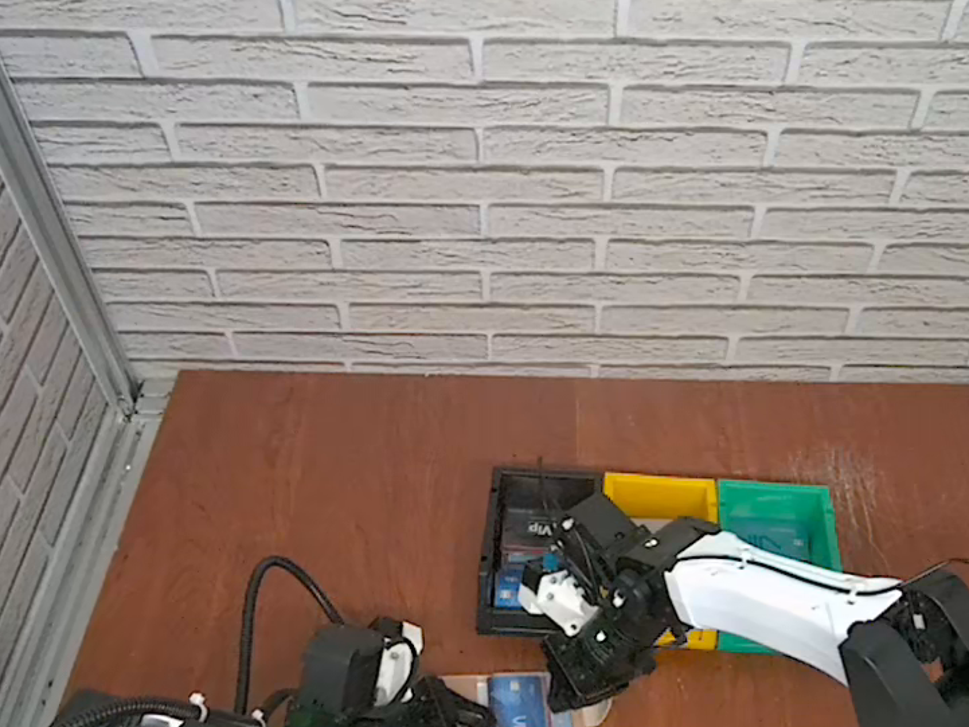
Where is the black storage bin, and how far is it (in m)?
(524, 508), 1.096 m
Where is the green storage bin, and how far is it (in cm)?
(790, 516), 118.6 cm
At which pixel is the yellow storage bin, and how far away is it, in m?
(683, 497), 1.043 m
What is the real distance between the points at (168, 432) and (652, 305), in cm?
61.9
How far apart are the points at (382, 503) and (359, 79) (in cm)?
45.5
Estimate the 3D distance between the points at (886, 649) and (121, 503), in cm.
90.5
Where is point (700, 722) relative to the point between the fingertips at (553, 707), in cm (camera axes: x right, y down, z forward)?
14.6, 1.6, 0.7
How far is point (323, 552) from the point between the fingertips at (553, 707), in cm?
31.9
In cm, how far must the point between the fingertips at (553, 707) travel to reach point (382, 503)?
33.2
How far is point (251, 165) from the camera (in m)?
1.04
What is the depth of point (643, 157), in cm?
104.0
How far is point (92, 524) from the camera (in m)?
1.14
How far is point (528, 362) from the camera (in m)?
1.26
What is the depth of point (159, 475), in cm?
115.7
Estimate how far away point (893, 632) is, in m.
0.57
